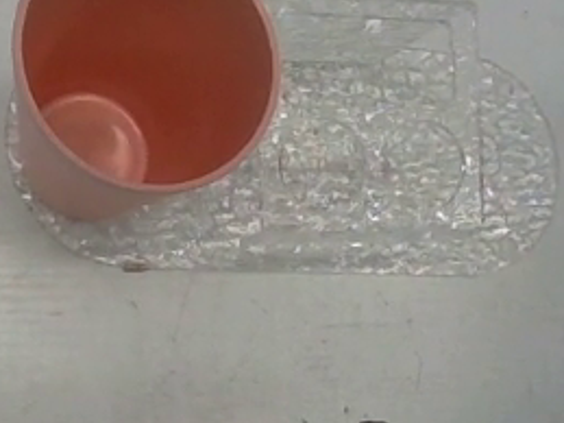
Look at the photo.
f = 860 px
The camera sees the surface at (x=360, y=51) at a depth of 46.2 centimetres.
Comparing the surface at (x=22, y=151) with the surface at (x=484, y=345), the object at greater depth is the surface at (x=484, y=345).
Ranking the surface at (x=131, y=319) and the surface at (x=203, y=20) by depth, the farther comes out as the surface at (x=131, y=319).
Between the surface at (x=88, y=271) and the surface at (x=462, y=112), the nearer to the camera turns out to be the surface at (x=88, y=271).
